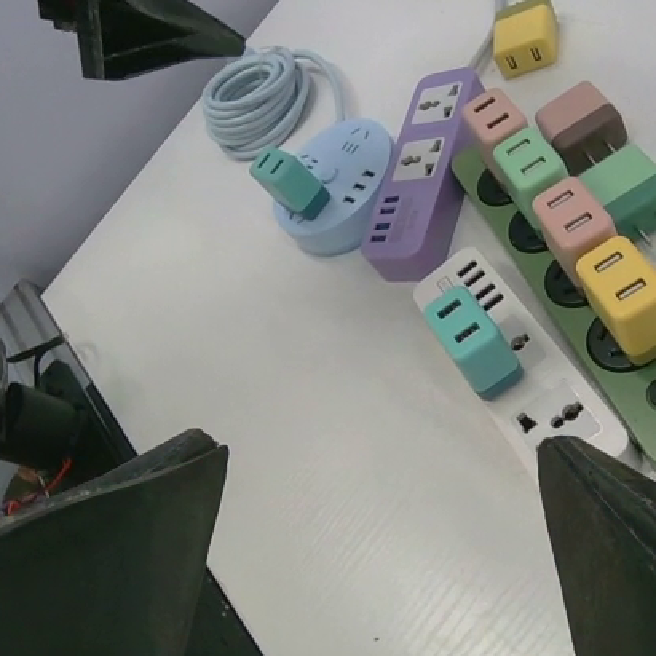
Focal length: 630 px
Pulling the white power strip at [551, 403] to centre it in the picture: is the trailing edge its left or right side? Return JSON.
=> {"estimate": "right"}
If the white power strip were pushed directly away from the centre of the photo, which way would it move in the image, right or left? Return JSON.
=> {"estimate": "right"}
